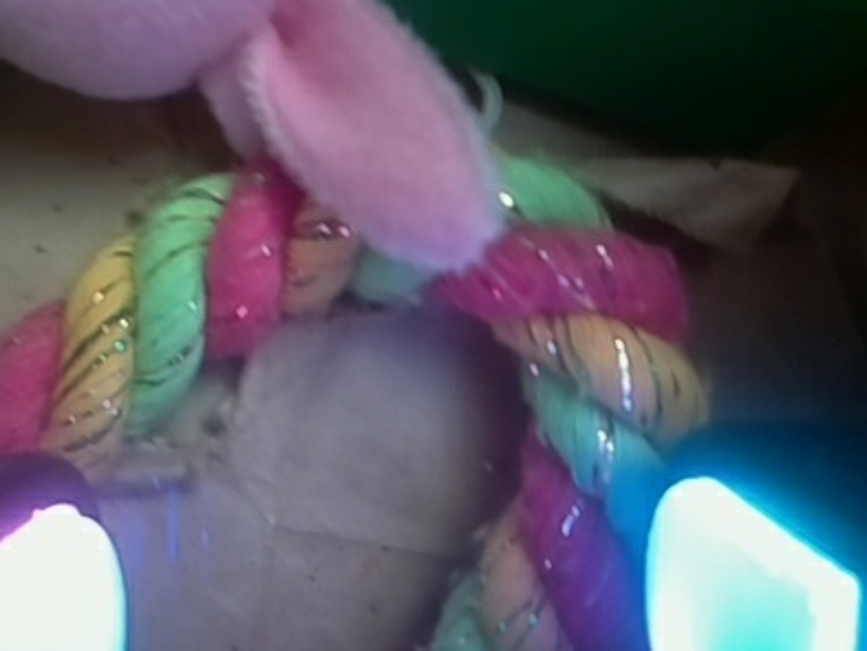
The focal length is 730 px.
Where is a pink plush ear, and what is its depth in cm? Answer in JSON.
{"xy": [354, 104], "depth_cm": 5.9}
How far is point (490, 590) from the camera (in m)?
0.069
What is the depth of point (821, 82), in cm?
7.6
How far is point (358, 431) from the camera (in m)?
0.081
